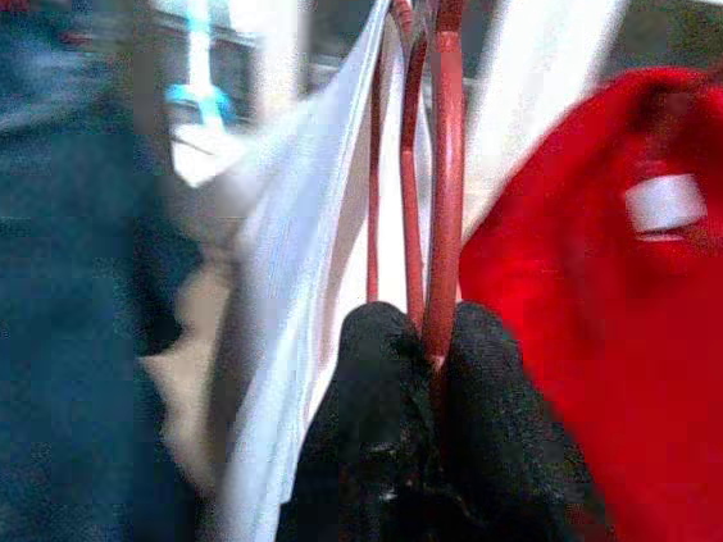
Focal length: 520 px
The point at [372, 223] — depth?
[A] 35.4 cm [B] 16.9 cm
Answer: B
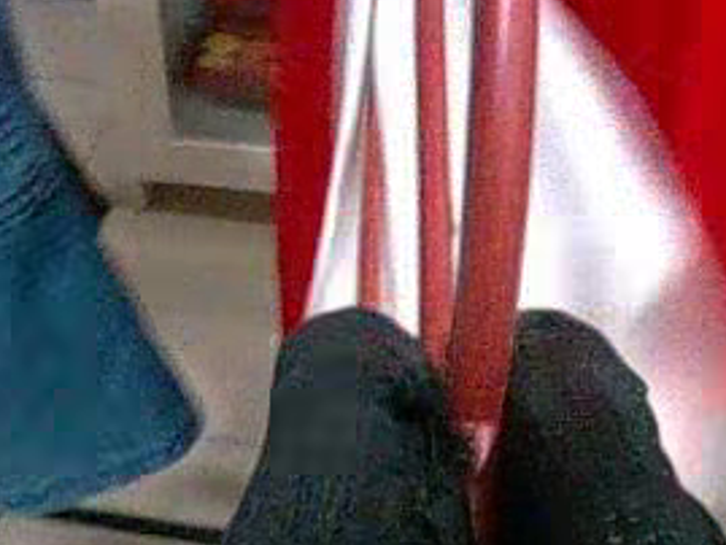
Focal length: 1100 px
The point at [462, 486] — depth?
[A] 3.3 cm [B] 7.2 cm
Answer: B
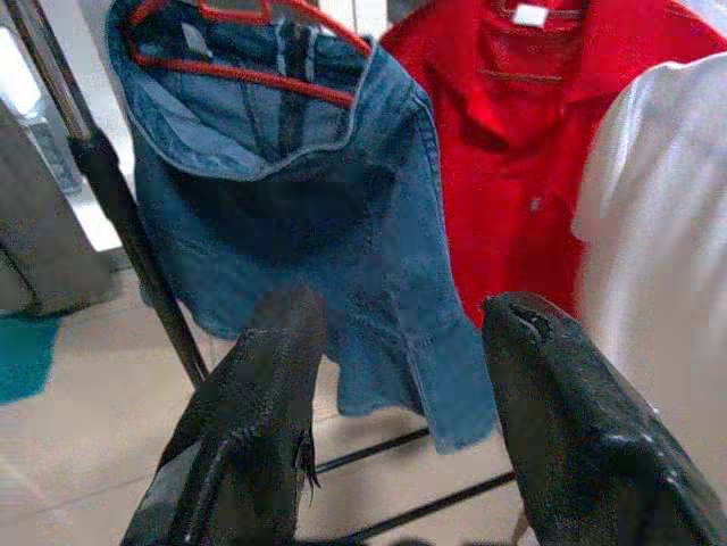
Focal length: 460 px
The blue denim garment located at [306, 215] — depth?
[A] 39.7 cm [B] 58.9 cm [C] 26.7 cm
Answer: A
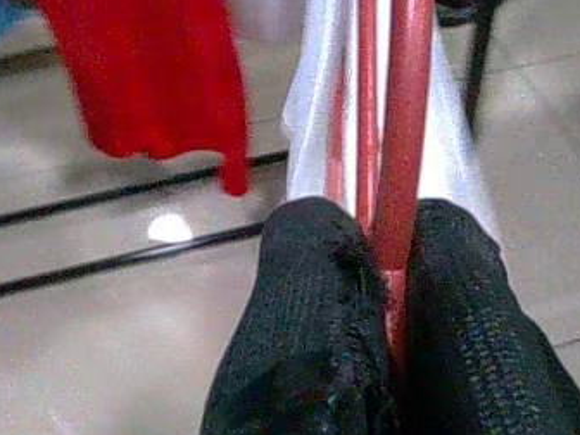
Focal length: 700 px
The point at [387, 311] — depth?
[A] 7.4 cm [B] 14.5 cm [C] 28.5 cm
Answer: A
